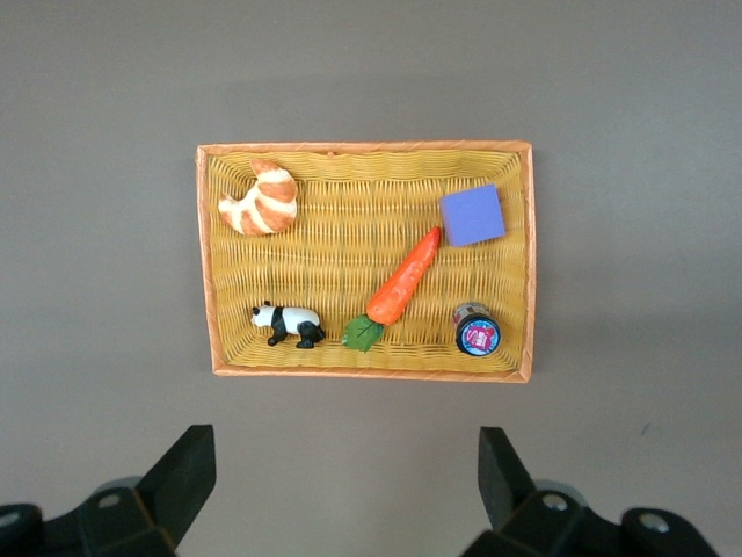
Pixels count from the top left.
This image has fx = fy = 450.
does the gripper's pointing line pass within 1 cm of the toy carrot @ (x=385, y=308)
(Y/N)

N

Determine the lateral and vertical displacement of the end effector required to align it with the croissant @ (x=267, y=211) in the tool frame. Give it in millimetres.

left by 122 mm; up by 115 mm

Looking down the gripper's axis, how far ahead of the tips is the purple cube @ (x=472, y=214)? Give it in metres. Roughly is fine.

0.36 m

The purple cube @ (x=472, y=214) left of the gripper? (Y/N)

N

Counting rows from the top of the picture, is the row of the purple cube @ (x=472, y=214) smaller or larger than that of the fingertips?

smaller

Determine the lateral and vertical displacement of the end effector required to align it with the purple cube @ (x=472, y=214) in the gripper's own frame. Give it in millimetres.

right by 122 mm; up by 110 mm

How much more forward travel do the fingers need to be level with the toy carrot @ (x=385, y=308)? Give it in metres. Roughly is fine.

0.40 m

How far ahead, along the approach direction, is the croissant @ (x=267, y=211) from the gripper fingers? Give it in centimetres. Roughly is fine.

40 cm

